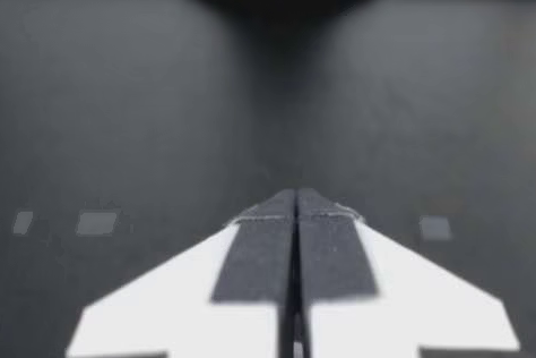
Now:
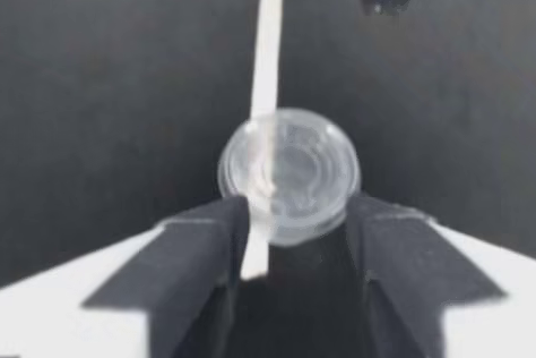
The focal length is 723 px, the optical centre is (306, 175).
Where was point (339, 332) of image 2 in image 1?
out of view
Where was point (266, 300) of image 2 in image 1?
out of view
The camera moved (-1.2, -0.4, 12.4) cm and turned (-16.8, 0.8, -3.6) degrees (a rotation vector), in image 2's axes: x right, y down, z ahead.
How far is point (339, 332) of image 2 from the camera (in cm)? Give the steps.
In image 1: out of view, so can't triangulate
Depth by eye ≈ 23.9 cm
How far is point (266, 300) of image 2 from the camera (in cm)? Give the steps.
In image 1: out of view, so can't triangulate
Depth by eye ≈ 24.3 cm
